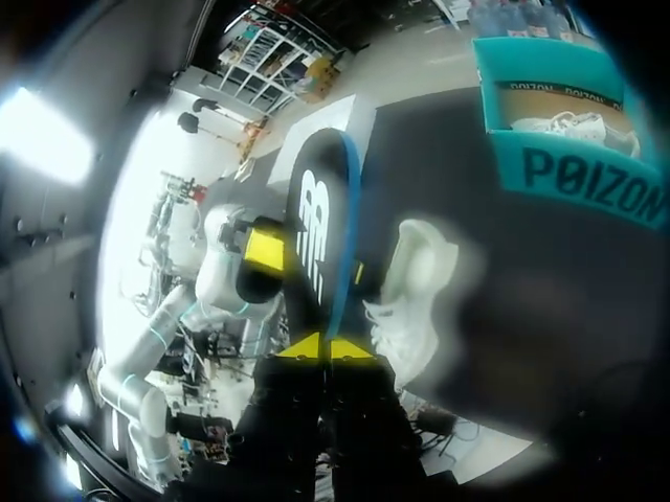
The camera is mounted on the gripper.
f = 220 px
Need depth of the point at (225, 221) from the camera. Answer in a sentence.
It's roughly 32.3 cm from the lens.
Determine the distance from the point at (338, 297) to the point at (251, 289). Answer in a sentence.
They're about 19.5 cm apart.
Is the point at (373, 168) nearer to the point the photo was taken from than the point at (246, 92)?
Yes
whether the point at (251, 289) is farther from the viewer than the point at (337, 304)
Yes
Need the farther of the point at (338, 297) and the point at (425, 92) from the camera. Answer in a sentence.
The point at (425, 92) is further away.
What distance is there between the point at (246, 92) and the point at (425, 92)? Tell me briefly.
Roughly 433.9 cm in a straight line.
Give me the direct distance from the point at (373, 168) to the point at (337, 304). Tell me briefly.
Roughly 51.8 cm.
